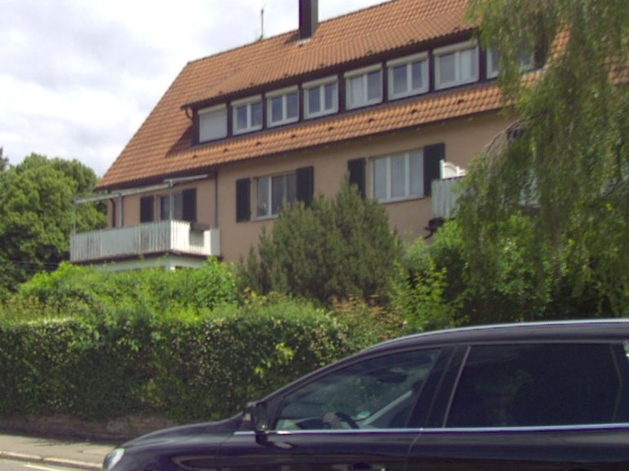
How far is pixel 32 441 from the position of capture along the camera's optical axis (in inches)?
509

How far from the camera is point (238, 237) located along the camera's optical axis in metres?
25.3

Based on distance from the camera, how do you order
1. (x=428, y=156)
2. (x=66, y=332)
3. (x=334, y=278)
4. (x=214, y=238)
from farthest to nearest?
1. (x=214, y=238)
2. (x=428, y=156)
3. (x=334, y=278)
4. (x=66, y=332)

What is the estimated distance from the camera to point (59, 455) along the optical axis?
1133cm

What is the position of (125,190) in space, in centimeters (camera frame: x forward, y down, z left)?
(2477, -143, 575)

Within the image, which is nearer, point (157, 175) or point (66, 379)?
point (66, 379)

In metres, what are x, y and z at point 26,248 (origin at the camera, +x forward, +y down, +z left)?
(57.50, 0.65, 20.93)

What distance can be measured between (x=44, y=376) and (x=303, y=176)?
1204cm

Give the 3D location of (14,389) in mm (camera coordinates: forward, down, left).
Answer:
(14274, 2754, 5514)

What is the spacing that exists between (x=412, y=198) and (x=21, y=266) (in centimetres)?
4346

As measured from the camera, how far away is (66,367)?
13628 millimetres

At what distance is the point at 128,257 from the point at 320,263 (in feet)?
31.9

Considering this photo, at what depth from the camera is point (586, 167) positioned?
1018 centimetres

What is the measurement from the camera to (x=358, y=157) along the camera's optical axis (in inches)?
932

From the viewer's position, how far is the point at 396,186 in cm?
2353

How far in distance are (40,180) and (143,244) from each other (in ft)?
133

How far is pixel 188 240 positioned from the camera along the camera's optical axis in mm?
24175

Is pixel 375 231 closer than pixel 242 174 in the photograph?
Yes

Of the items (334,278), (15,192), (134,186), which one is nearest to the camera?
(334,278)

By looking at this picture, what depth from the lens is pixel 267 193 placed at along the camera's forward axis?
25.3m

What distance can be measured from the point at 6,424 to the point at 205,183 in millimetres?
12843

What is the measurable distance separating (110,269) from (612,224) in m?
16.4

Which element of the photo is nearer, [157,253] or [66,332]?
[66,332]
